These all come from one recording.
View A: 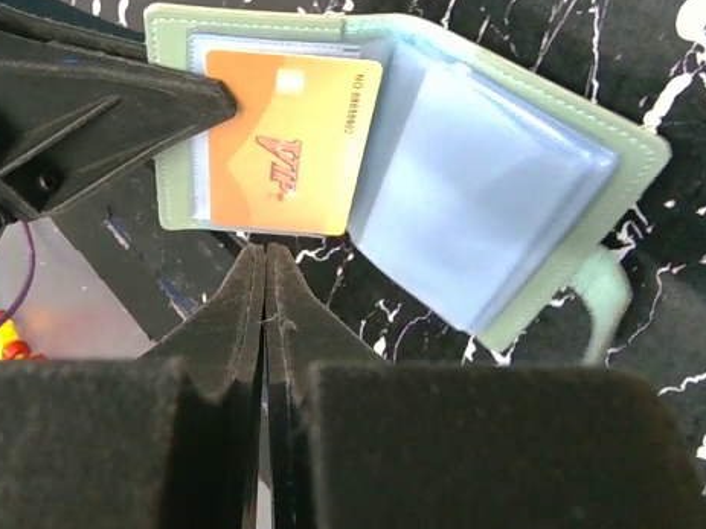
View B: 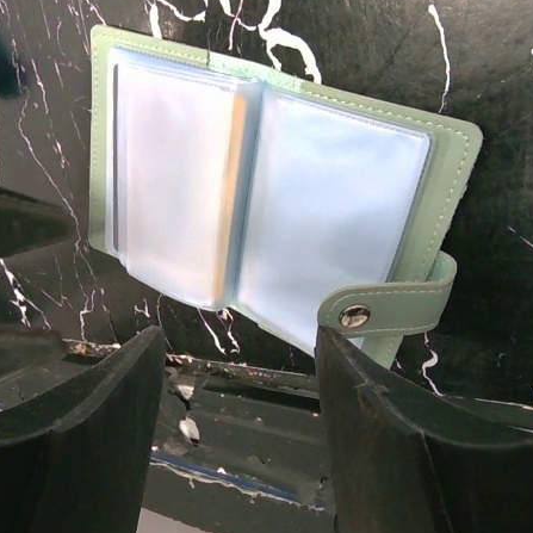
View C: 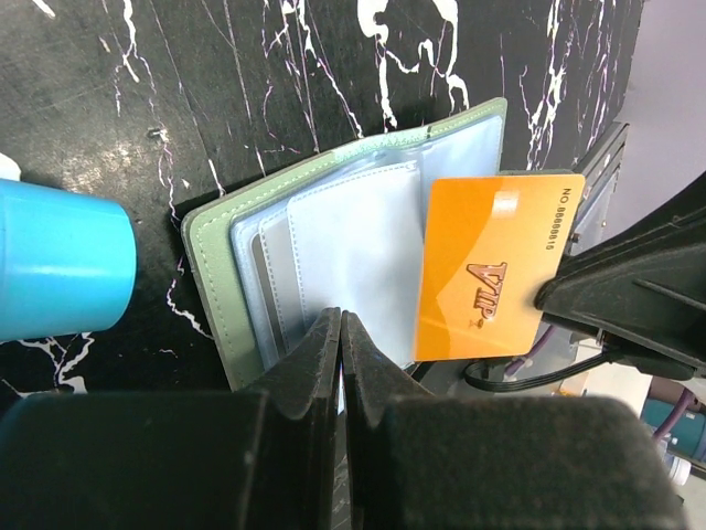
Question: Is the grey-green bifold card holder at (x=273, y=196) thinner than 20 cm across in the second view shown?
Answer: yes

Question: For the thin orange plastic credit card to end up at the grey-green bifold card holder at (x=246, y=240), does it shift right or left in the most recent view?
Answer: left

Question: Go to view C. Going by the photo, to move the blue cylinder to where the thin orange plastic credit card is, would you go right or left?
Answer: right

